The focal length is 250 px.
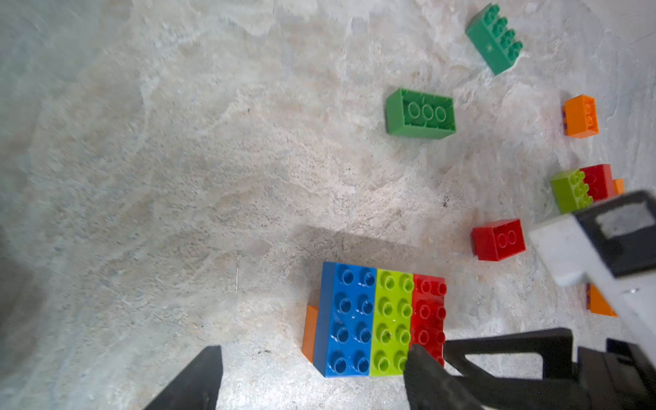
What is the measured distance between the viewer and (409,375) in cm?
9.0

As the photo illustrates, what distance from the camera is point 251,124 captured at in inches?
7.00

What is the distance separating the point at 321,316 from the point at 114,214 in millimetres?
135

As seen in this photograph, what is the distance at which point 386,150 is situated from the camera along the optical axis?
0.229 meters

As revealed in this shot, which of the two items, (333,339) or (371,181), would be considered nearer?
(333,339)

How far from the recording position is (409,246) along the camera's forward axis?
22.8 cm

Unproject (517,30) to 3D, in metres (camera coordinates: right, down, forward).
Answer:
(0.244, -0.211, 0.345)

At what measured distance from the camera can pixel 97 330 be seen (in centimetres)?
12.7

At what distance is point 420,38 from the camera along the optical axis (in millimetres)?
264

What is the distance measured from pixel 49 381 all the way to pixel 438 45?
0.384m

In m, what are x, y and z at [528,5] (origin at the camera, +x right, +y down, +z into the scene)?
(0.272, -0.253, 0.364)

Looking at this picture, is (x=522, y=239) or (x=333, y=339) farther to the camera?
(x=522, y=239)

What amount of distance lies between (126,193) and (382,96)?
20.9 centimetres

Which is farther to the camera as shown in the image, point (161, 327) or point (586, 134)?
point (586, 134)

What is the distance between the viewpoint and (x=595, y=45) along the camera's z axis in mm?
441

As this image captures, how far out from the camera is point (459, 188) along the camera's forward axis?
0.265 metres

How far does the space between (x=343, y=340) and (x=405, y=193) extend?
134 mm
